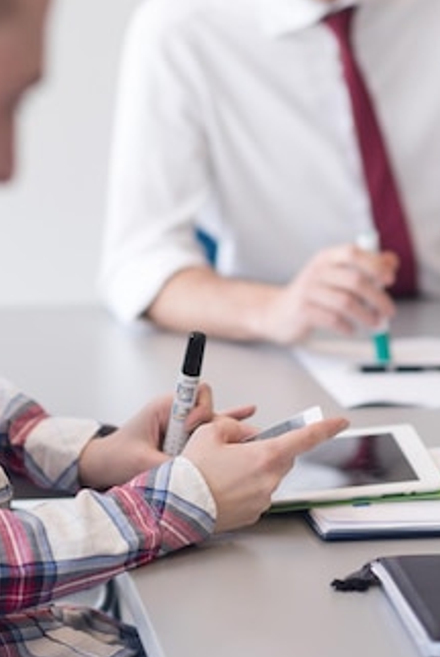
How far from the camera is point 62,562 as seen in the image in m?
1.33

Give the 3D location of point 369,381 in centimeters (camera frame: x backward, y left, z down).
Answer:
(-189, -17, 6)

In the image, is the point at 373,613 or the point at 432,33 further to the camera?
the point at 432,33

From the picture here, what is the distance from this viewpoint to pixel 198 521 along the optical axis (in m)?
1.37

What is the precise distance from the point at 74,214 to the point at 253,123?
3.99 feet

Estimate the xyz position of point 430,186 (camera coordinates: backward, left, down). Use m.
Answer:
(-2.47, -0.31, -0.21)

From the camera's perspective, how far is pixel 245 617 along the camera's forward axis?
1251 mm

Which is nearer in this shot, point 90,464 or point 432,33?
point 90,464

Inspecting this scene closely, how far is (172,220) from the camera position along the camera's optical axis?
2282 mm

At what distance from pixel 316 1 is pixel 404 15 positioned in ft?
0.53

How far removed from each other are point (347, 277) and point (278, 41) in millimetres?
550

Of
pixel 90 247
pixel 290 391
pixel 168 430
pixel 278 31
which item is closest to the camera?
pixel 168 430

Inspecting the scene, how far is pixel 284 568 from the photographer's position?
1.34m

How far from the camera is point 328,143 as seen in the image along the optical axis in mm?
2415

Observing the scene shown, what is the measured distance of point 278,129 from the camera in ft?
7.87

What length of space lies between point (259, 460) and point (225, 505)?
0.17 ft

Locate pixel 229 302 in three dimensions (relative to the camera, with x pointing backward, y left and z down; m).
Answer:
(-2.09, -0.01, -0.03)

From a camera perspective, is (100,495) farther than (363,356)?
No

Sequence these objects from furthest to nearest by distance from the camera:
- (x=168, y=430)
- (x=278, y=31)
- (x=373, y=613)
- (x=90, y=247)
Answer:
(x=90, y=247)
(x=278, y=31)
(x=168, y=430)
(x=373, y=613)

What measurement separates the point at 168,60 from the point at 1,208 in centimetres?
126

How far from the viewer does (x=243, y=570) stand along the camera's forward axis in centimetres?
134

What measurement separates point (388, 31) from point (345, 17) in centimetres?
9

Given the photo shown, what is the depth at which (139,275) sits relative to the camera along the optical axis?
2.18 m
